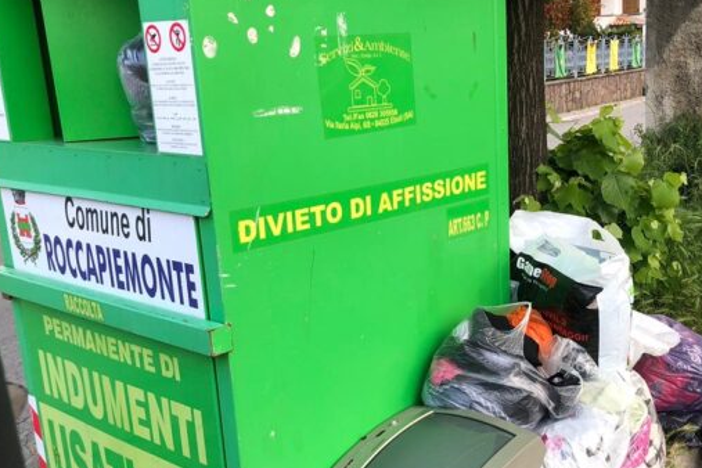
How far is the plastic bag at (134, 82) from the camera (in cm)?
248.4
